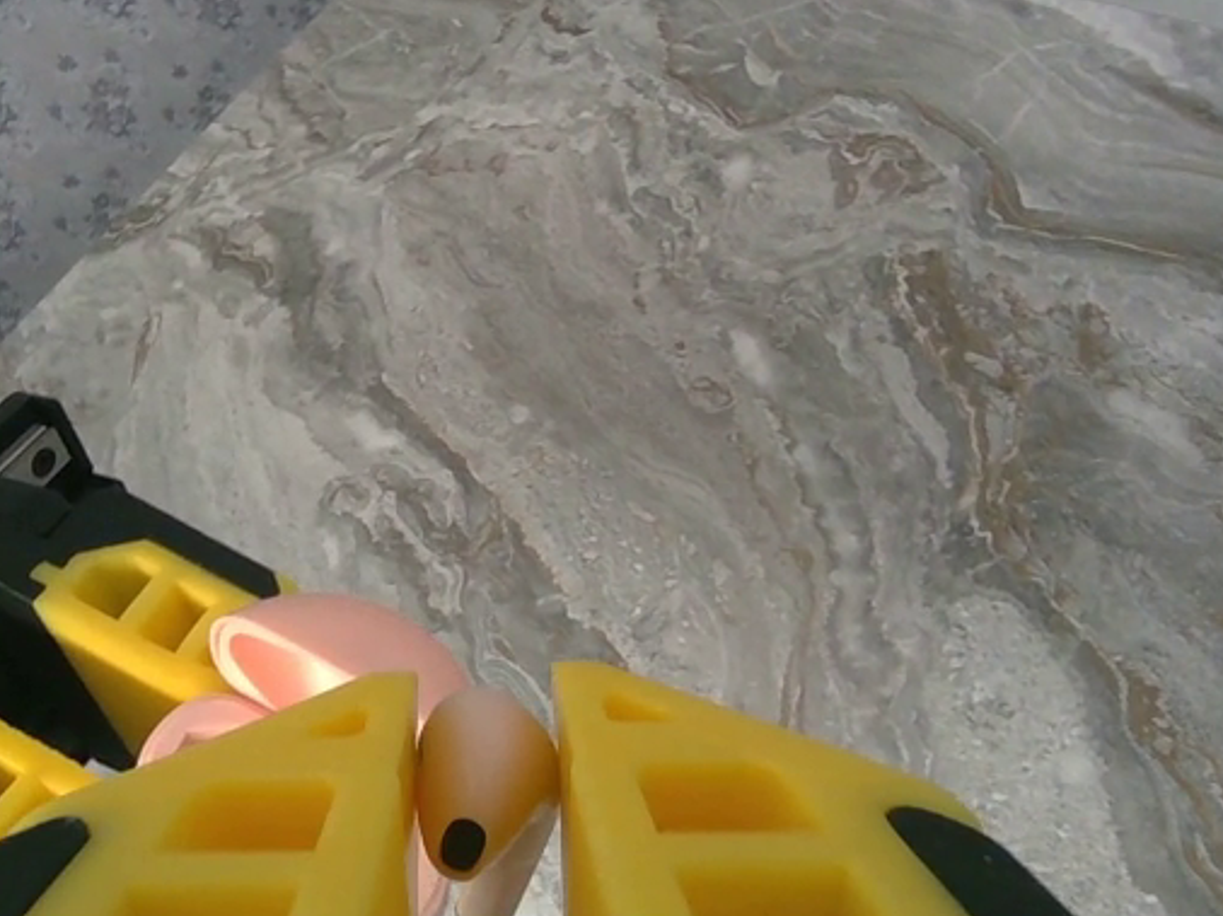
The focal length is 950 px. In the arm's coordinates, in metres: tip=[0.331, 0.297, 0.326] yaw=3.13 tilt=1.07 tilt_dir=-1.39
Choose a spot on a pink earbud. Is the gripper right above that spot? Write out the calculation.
Pink earbud: pixel (484, 774)
Spot straight below the gripper: (485, 711)
Gap right in the image ≈ 0.001 m
Gap up in the image ≈ -0.006 m
Image right, in the arm's axes = (cos(yaw), sin(yaw)) = (cos(3.13), sin(3.13)) = (-1.000, 0.012)
Image up, in the arm's axes = (-sin(yaw), cos(yaw)) = (-0.012, -1.000)
Move = gap right × image right + gap up × image up = 0.001 × (-1.000, 0.012) + (-0.006) × (-0.012, -1.000) = (-0.001, 0.006) m
Goal = tip + move = (0.331, 0.297) + (-0.001, 0.006) = (0.330, 0.303) m
Distance to move = √((-0.001)² + 0.006²) = 0.006 m
Lined up (within 0.02 m)? 0.006 < 0.02, so yes
